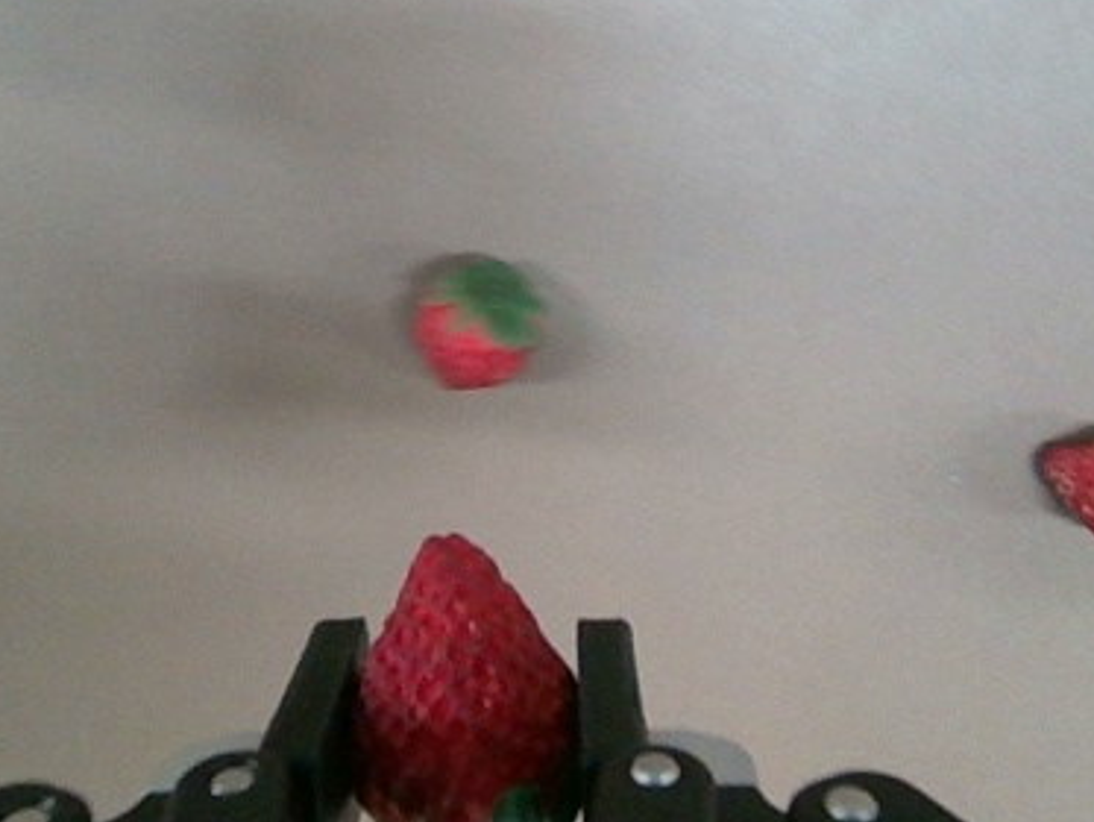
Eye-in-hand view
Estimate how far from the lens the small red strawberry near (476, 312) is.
roughly 28 centimetres
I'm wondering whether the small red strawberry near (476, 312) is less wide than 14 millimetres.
no
